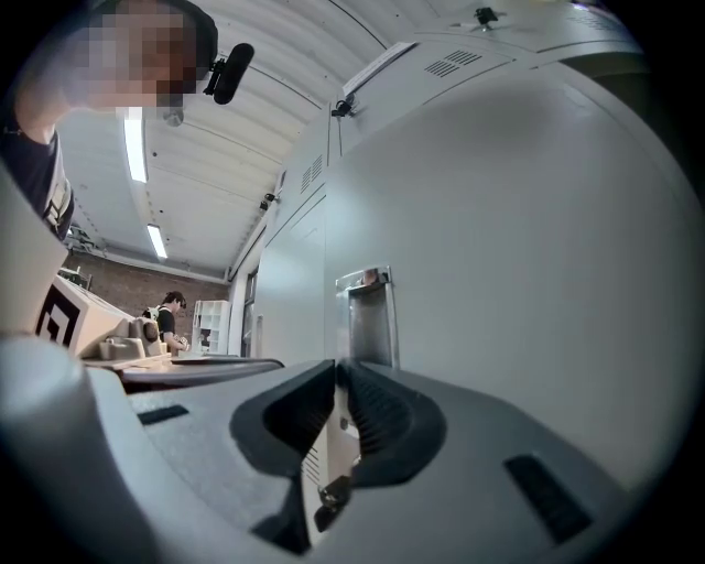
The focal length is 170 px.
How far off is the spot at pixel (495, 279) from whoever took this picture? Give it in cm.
8.3 cm
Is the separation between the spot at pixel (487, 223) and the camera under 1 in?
no
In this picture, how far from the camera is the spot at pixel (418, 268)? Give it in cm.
11.4 cm
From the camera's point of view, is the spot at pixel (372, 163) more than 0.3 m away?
no
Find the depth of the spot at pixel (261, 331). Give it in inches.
12.1 in
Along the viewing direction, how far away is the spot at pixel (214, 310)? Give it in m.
3.118 m
